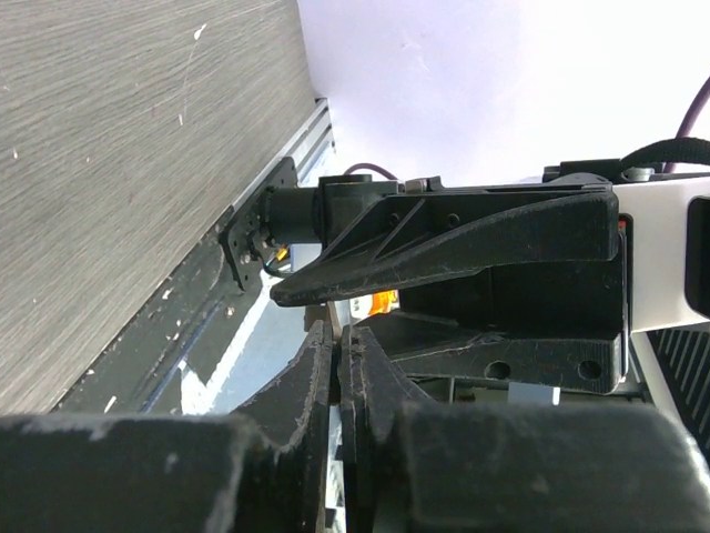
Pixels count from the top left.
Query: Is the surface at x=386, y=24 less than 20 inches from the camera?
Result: Nope.
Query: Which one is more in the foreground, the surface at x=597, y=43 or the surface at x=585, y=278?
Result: The surface at x=585, y=278.
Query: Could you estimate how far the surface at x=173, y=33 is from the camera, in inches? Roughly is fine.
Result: 15 inches.
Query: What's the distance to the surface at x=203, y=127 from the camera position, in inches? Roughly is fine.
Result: 17 inches.
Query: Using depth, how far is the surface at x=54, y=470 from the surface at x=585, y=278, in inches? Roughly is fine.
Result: 7 inches.
